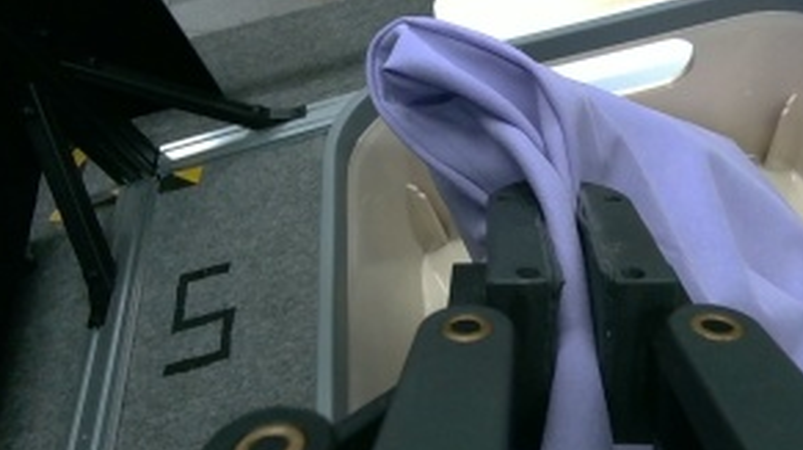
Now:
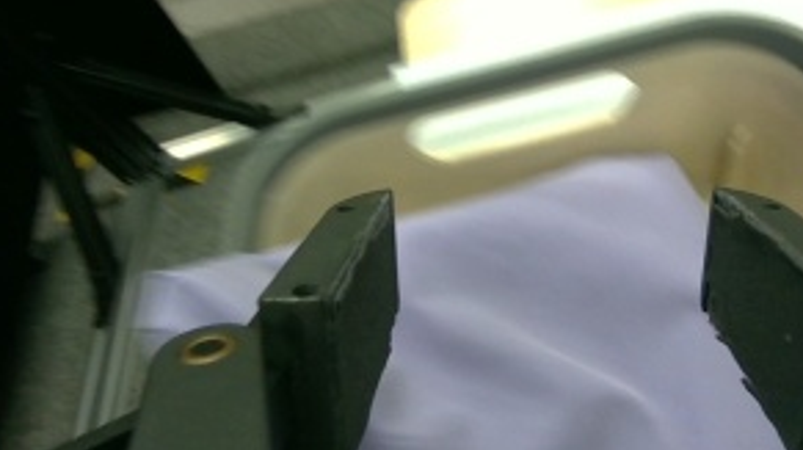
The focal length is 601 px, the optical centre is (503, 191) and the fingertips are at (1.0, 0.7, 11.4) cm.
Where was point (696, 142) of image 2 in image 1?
[745, 109]
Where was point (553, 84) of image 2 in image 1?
[623, 45]
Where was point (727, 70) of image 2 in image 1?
[779, 35]
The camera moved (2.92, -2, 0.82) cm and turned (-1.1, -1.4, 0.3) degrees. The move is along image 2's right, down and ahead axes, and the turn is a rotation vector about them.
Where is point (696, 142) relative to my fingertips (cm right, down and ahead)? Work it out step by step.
Same point in image 1: (745, 109)
Lens distortion: small
With the camera's turn undone = (745, 109) rotated by (1.1, 1.4, -0.3) degrees = (762, 95)
Parallax in x = 762 − 696 = 66 px
Pixels from centre = 762 − 503 = 259 px
Depth = (focal length × move right − pixels from centre × move ahead) ÷ parallax = (601 × 2.92 − 259 × 0.82) ÷ 66 = (1754.92 − 212.38) ÷ 66 = 1542.54 ÷ 66 = 23.4 cm
Right of the camera = (x − centre x) × depth ÷ focal length = (696 − 503) × 23.4 ÷ 601 = 7.5 cm
Down from the camera = (y − centre y) × depth ÷ focal length = (142 − 191) × 23.4 ÷ 601 = -1.9 cm
From the fingertips = (right, down, depth) − fingertips = (7.5, -1.9, 23.4) − (1.0, 0.7, 11.4) = (6.5, -2.6, 12.0) cm
Would the fingertips close on that exact spot? no
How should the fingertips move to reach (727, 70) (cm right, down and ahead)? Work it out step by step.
Same point in image 1: (779, 35)
Lens distortion: small
With the camera's turn undone = (779, 35) rotated by (1.1, 1.4, -0.3) degrees = (798, 19)
Parallax in x = 798 − 727 = 71 px
Pixels from centre = 798 − 503 = 295 px
Depth = (focal length × move right − pixels from centre × move ahead) ÷ parallax = (601 × 2.92 − 295 × 0.82) ÷ 71 = (1754.92 − 241.9) ÷ 71 = 1513.02 ÷ 71 = 21.3 cm
Right of the camera = (x − centre x) × depth ÷ focal length = (727 − 503) × 21.3 ÷ 601 = 7.9 cm
Down from the camera = (y − centre y) × depth ÷ focal length = (70 − 191) × 21.3 ÷ 601 = -4.3 cm
From the fingertips = (right, down, depth) − fingertips = (7.9, -4.3, 21.3) − (1.0, 0.7, 11.4) = (6.9, -5.0, 9.9) cm
Would the fingertips close on that exact spot? no
